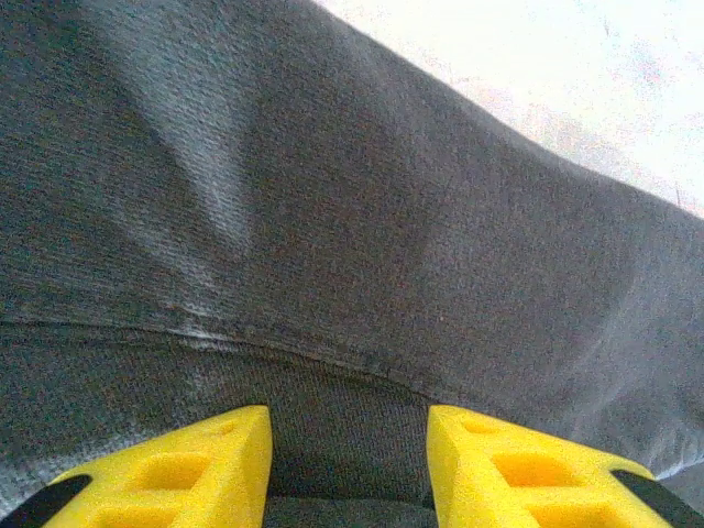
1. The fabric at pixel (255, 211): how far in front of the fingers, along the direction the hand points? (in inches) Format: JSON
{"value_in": 0.5}
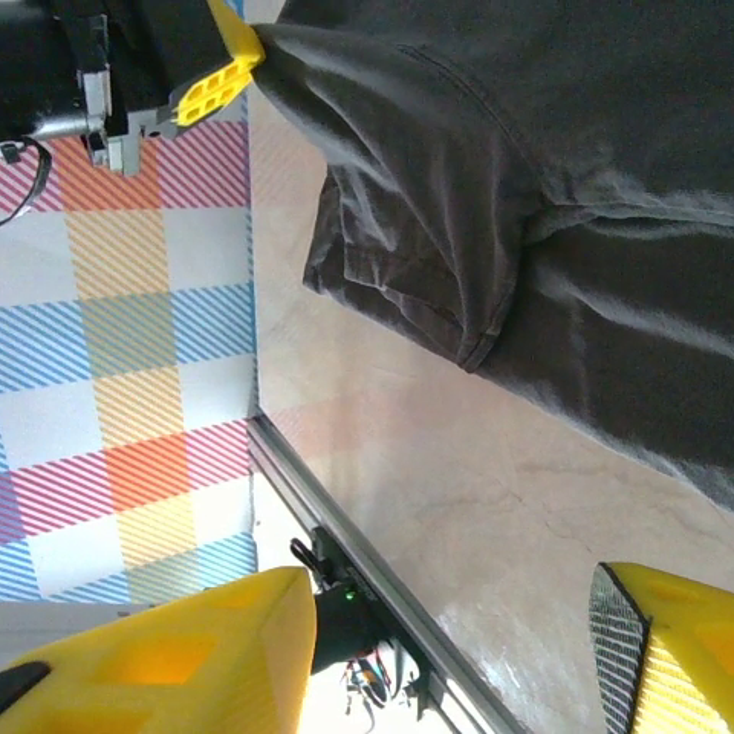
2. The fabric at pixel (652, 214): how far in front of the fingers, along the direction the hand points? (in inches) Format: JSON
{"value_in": 5.9}
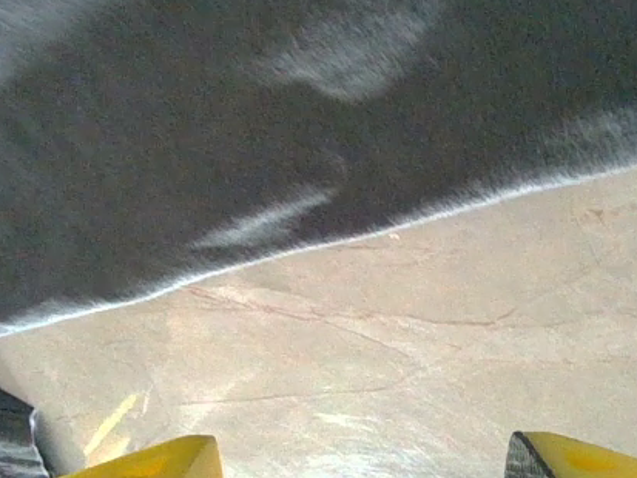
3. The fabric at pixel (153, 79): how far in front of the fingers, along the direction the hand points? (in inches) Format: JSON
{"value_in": 2.9}
